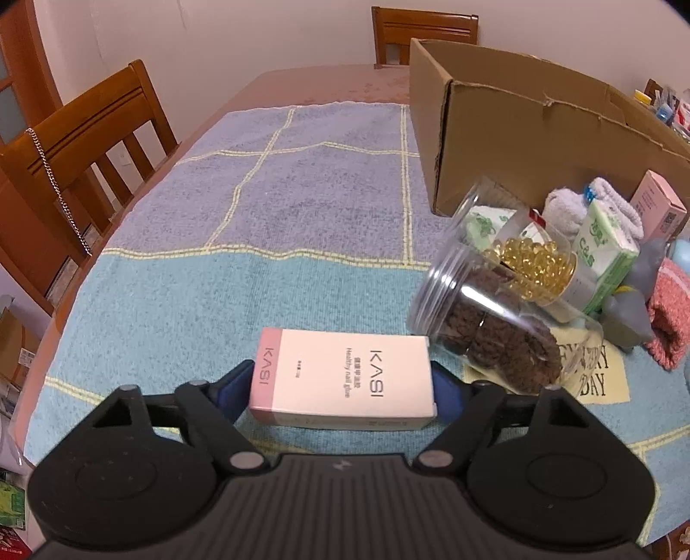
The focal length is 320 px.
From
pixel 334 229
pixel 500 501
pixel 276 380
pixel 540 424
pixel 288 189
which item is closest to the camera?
pixel 500 501

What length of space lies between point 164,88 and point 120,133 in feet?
2.995

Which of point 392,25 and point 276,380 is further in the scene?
point 392,25

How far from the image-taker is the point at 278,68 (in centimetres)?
105.3

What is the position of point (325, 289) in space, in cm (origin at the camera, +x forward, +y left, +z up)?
(19.6, 1.0, 0.0)

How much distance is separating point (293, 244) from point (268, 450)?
0.452 feet

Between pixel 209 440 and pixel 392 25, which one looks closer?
pixel 209 440

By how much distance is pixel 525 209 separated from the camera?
14.9cm

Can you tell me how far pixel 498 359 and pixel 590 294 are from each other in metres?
0.077

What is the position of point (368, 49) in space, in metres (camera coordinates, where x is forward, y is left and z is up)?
(0.969, -0.102, 0.913)

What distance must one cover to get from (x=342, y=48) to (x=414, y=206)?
112.6 cm

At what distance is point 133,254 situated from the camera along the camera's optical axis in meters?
0.231

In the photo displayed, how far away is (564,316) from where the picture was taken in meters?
0.128

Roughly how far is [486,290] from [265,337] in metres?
0.100

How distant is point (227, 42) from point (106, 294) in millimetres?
1280

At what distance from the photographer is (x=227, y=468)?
56 mm

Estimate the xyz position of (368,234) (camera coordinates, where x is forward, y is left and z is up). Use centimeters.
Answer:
(22.5, -1.9, 3.9)

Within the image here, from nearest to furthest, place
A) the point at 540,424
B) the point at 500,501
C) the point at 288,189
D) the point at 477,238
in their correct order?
1. the point at 500,501
2. the point at 540,424
3. the point at 477,238
4. the point at 288,189

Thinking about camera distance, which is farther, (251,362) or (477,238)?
(477,238)

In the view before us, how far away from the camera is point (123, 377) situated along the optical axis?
0.163 m

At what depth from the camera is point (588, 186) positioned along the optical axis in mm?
164

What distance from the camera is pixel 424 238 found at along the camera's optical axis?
0.725ft

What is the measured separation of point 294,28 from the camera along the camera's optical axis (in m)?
0.912
